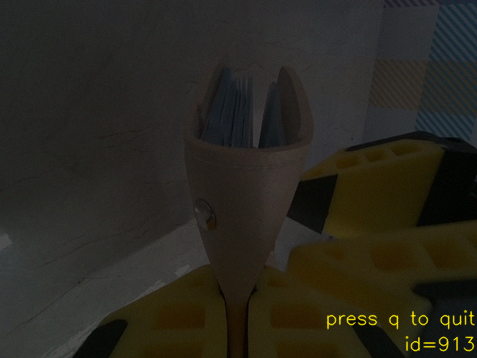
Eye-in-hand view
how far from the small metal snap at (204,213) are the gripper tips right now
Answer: Around 3.8 cm
